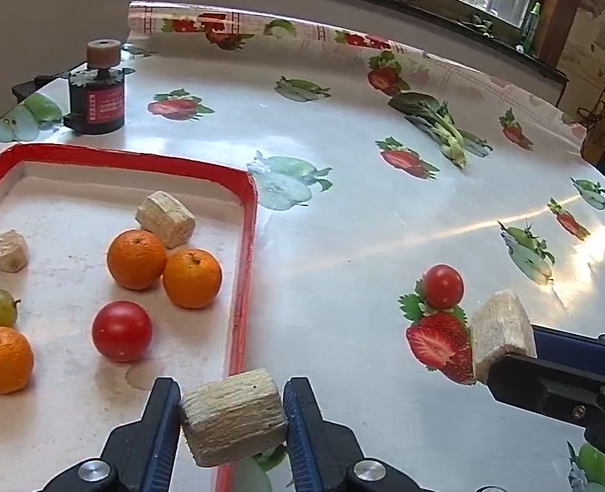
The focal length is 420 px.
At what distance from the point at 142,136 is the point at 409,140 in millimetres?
332

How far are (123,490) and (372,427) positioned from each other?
17.7cm

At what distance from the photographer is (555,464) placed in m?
0.225

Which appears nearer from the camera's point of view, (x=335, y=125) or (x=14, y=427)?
(x=14, y=427)

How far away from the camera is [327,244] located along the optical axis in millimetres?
327

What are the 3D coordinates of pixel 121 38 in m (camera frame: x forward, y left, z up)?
(1.291, 0.611, 0.758)

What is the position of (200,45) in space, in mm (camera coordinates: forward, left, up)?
(603, 148, 318)

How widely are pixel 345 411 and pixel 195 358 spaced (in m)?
0.088

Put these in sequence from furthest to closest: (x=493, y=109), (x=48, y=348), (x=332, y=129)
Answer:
(x=493, y=109) > (x=332, y=129) > (x=48, y=348)

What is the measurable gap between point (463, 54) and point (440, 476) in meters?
1.435

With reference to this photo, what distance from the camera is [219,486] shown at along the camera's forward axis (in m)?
0.152

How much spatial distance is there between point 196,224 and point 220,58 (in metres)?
0.422

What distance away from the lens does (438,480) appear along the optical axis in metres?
0.202

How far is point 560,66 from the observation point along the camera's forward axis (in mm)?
1255

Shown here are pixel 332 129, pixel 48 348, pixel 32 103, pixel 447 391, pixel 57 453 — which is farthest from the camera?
pixel 332 129

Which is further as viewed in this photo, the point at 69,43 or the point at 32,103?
the point at 69,43

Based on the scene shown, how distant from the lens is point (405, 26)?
1261 mm

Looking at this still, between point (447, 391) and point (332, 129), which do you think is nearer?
point (447, 391)

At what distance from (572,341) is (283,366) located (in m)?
0.156

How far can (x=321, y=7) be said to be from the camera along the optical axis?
1243mm

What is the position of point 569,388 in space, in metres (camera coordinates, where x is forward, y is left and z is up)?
(0.124, -0.098, -0.047)

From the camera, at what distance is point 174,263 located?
0.767ft

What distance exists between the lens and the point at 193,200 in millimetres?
325
